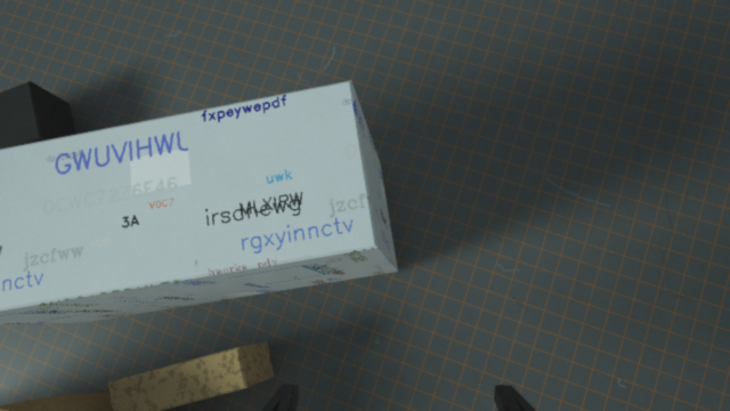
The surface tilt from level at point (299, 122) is 0°.
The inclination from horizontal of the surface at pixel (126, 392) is 0°.
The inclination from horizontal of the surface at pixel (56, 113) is 90°.
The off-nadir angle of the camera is 13°.
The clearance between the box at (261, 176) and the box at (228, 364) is 2.3 cm.
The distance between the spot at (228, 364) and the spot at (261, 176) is 9.2 cm.
